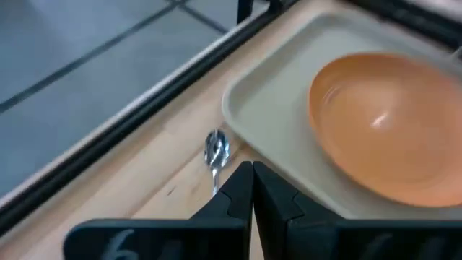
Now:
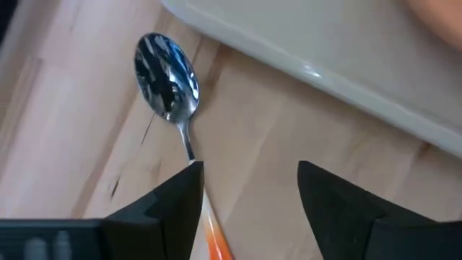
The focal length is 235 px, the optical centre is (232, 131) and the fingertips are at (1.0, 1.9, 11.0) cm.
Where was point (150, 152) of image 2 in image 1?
[194, 180]
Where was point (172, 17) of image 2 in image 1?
[227, 126]
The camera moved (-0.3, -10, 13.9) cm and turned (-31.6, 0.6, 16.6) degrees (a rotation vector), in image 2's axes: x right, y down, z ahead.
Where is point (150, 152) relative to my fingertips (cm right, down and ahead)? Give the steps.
In image 1: (194, 180)
Lens distortion: small
Corrected for the turn = (194, 180) rotated by (31.6, -0.6, -16.6) degrees = (187, 58)
Disparity in y = 58 − 152 = -94 px
Pixels from centre = 58 − 131 = -73 px
Depth = (focal length × move down − pixels from centre × move ahead) ÷ disparity = (235 × (-10) − (-73) × 13.9) ÷ (-94) = (-2350 − (-1014.7)) ÷ (-94) = -1335.3 ÷ (-94) = 14.2 cm
Right of the camera = (x − centre x) × depth ÷ focal length = (150 − 232) × 14.2 ÷ 235 = -5.0 cm
Down from the camera = (y − centre y) × depth ÷ focal length = (152 − 131) × 14.2 ÷ 235 = 1.3 cm
From the fingertips = (right, down, depth) − fingertips = (-5.0, 1.3, 14.2) − (1.0, 1.9, 11.0) = (-6.0, -0.6, 3.2) cm
Between the fingers? no
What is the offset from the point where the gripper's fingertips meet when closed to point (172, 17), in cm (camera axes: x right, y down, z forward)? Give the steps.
In image 1: (227, 126)
Lens distortion: small, but the shift is too small to rely on once the turn is undone
Depth by eye ≈ 13.5 cm
Right of the camera = (x − centre x) × depth ÷ focal length = (172 − 232) × 13.5 ÷ 235 = -3.4 cm
Down from the camera = (y − centre y) × depth ÷ focal length = (17 − 131) × 13.5 ÷ 235 = -6.5 cm
From the fingertips = (right, down, depth) − fingertips = (-3.4, -6.5, 13.5) − (1.0, 1.9, 11.0) = (-4.4, -8.4, 2.5) cm
Between the fingers? no
